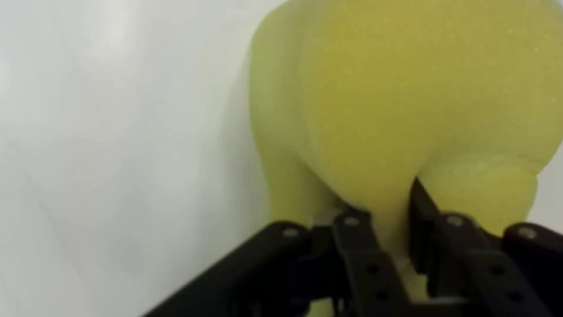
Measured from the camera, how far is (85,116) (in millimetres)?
162

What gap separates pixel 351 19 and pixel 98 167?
10.8 cm

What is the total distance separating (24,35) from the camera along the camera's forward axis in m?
0.15

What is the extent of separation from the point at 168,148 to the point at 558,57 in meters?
0.14

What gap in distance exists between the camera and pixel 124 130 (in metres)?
0.17

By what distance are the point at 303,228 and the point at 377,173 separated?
3.1cm

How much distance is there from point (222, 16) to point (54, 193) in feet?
0.31

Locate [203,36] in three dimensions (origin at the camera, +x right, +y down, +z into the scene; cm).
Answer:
(-3.2, -5.1, 17.9)

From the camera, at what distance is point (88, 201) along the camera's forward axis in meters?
0.16

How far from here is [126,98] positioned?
168 mm

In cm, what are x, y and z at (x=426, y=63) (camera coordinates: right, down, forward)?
(4.4, -2.9, 12.7)

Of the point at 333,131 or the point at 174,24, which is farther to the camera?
the point at 174,24

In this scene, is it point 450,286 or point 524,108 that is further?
point 524,108

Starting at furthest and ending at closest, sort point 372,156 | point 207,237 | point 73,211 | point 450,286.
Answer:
point 207,237 > point 73,211 > point 372,156 > point 450,286

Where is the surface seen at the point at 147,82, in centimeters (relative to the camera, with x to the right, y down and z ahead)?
(-5.2, -3.0, 17.1)

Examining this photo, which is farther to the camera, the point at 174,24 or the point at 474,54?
the point at 174,24

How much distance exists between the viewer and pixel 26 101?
15.4 cm

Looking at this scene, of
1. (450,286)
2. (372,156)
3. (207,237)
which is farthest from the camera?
(207,237)

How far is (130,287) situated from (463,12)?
0.15 meters

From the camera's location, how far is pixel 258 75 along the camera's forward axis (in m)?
0.18

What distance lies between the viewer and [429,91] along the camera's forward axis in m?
0.13

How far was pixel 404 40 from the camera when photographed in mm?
124

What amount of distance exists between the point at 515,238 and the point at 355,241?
44 mm
